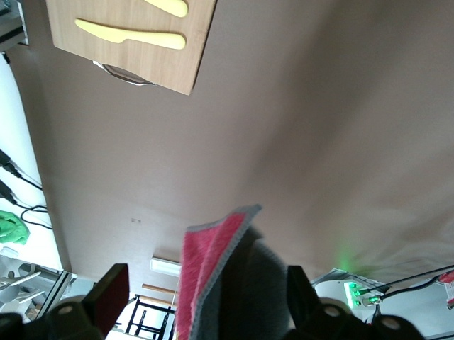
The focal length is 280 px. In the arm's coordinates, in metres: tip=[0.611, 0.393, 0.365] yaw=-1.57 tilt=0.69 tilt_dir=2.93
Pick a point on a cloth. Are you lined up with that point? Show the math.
Cloth: pixel (213, 283)
Where the gripper would land if lowered vertically: (220, 227)
Offset right in the picture ≈ 0.006 m (as if seen from straight overhead; perspective puts the point's pixel left of the landing spot)
Offset up in the picture ≈ 0.022 m (as if seen from straight overhead; perspective puts the point's pixel below the landing spot)
Picture right, in the arm's axes = (cos(yaw), sin(yaw)) = (cos(-1.57), sin(-1.57)) = (0.001, -1.000)
Picture up, in the arm's axes = (-sin(yaw), cos(yaw)) = (1.000, 0.001)
Move = offset right · picture right + offset up · picture up = 0.006 · (0.001, -1.000) + 0.022 · (1.000, 0.001) = (0.022, -0.006) m
Goal = tip + move = (0.611, 0.393) + (0.022, -0.006) = (0.633, 0.387) m
Distance to move = √(0.022² + (-0.006)²) = 0.023 m
Lined up (within 0.02 m)? 0.023 ≥ 0.02, so no
